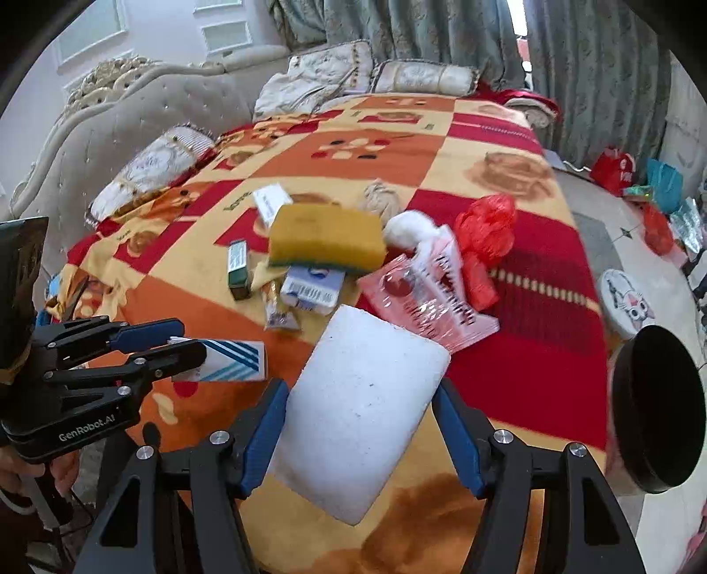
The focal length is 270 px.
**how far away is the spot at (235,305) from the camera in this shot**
10.2 inches

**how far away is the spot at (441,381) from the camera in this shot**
4.2 inches

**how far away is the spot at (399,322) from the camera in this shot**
8.2 inches

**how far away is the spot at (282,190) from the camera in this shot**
13.8 inches

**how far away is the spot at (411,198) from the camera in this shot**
12.8 inches

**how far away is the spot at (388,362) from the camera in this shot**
4.3 inches

